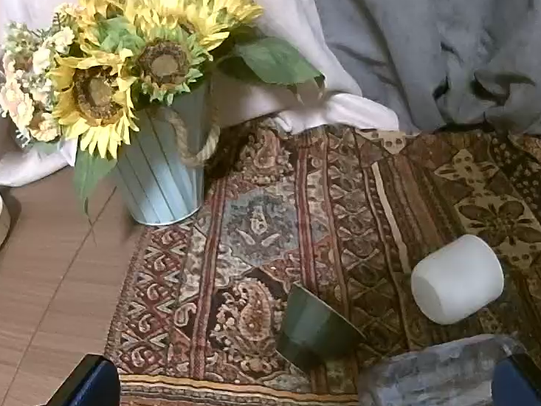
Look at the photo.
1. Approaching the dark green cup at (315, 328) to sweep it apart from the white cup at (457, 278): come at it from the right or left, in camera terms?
Right.
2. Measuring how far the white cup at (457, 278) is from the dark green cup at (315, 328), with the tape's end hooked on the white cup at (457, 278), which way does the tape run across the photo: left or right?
Left.
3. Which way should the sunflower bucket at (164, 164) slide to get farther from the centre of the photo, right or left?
Left.
